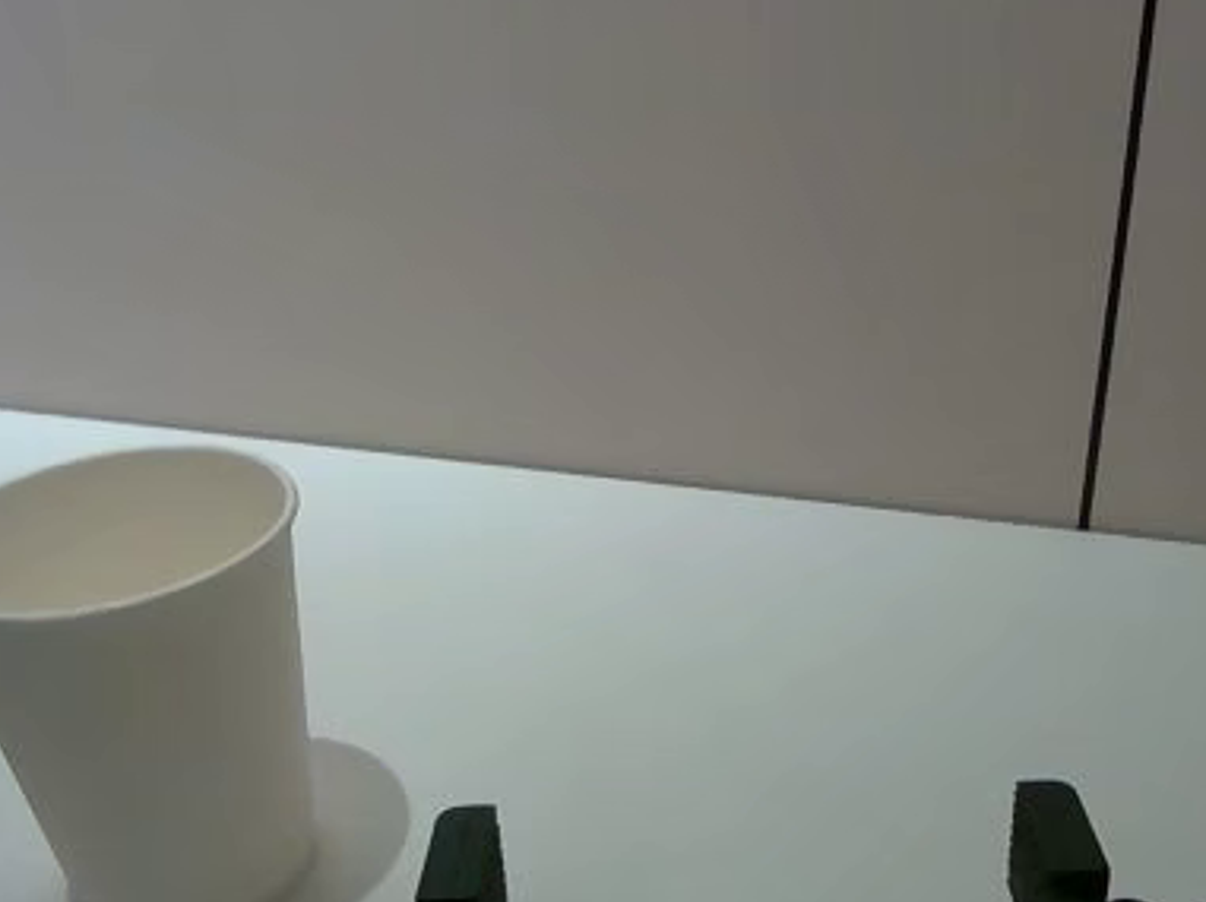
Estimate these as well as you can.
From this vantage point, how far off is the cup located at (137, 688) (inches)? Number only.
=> 10.9
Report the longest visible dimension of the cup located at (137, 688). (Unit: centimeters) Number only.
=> 13.7
